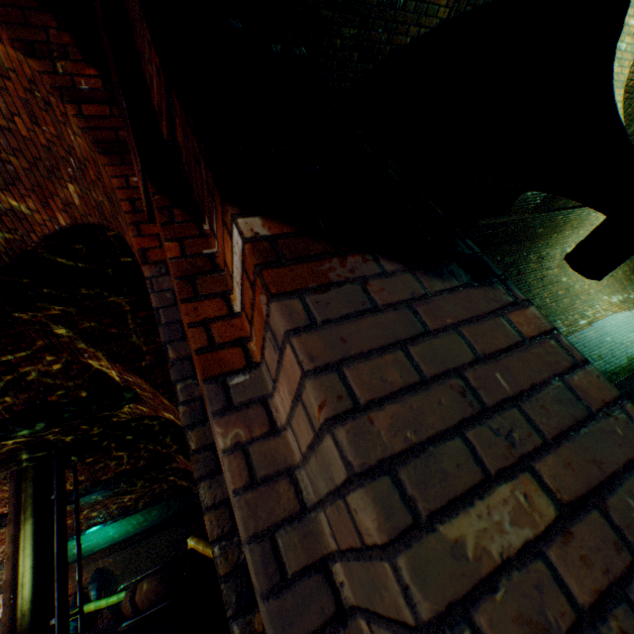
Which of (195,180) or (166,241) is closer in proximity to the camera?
(166,241)

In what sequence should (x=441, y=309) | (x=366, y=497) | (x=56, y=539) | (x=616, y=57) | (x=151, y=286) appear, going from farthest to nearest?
(x=56, y=539) > (x=616, y=57) > (x=151, y=286) > (x=441, y=309) > (x=366, y=497)

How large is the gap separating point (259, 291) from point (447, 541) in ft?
1.87

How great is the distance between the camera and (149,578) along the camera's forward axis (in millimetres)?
11086

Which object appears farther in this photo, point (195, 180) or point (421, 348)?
point (195, 180)

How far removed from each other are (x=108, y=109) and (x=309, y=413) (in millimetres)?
2314

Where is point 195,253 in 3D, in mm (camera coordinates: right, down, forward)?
(-418, -220, 1093)

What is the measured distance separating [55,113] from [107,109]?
0.38 meters

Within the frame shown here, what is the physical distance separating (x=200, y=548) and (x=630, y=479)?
13.8 metres

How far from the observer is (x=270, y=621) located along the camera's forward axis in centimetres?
58

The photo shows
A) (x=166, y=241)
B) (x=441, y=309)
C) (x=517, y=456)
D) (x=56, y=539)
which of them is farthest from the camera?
(x=56, y=539)

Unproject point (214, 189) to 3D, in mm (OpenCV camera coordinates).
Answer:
(-298, -370, 922)

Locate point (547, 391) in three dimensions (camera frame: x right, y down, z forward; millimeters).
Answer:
(481, 156, 662)

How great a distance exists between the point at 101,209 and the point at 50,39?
38.9 inches

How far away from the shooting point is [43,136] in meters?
2.24

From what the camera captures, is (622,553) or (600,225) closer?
(622,553)

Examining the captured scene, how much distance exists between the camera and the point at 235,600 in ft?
2.91

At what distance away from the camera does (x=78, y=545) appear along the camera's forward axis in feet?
23.3

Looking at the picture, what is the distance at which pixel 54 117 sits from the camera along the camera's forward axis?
79.4 inches

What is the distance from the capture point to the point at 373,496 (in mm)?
474

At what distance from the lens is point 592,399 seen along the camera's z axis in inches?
26.5

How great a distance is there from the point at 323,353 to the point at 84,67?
2.48 m

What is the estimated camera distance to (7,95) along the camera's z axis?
2.12 m
